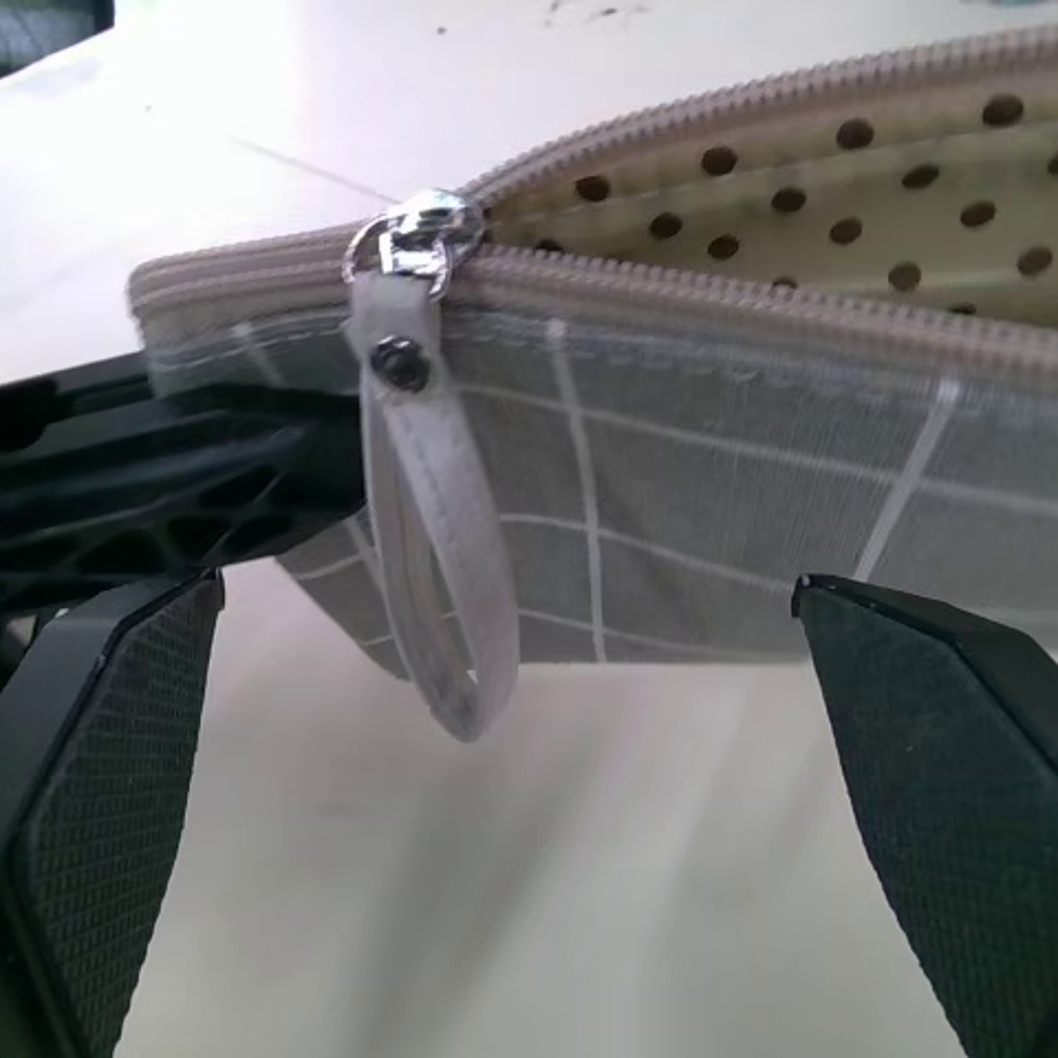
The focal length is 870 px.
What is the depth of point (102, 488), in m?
0.119
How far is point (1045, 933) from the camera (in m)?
0.061
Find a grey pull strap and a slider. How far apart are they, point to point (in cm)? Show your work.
Grey pull strap: pixel (441, 554), depth ≈ 11.1 cm
Slider: pixel (413, 241), depth ≈ 9.9 cm
Offset across the image ≈ 3.6 cm
Depth offset = 11.1 − 9.9 = 1.2 cm
Total distance = √(offset across the image² + depth offset²) = √(3.6² + 1.2²) = 3.8 cm
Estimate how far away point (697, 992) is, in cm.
15.4
